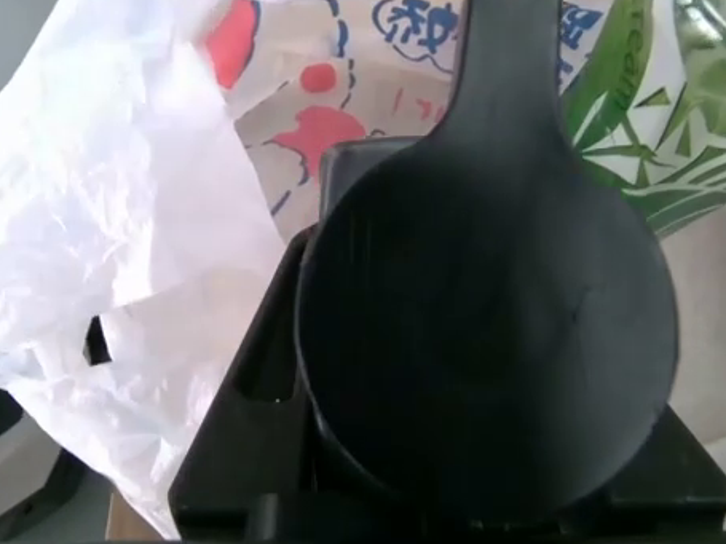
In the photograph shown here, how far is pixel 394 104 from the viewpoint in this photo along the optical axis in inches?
9.92

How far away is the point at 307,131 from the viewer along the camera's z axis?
0.246m

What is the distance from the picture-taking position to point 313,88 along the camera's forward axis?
0.254 meters

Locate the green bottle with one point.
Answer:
[717,94]

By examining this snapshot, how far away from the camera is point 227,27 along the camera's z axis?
0.148 meters

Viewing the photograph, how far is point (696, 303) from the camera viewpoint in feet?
0.786

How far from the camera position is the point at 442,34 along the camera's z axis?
24.0 cm

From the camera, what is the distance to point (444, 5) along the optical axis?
23.1 centimetres

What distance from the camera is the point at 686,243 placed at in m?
0.246

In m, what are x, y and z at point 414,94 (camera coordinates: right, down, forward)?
(0.025, -0.087, 0.253)

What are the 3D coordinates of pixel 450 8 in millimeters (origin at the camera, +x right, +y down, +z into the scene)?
(39, -118, 230)

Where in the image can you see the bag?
(94, 254)
